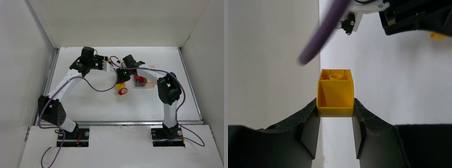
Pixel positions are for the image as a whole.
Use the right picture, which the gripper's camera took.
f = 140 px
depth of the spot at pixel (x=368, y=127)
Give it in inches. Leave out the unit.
2.8
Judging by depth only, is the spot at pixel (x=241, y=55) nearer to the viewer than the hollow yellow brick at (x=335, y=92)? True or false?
False.
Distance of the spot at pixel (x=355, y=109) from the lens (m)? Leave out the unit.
0.110
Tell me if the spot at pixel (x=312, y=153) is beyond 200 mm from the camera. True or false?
False.
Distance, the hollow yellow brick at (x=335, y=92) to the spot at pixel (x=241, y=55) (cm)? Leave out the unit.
37.6
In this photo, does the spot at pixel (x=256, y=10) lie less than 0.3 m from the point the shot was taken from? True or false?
False.
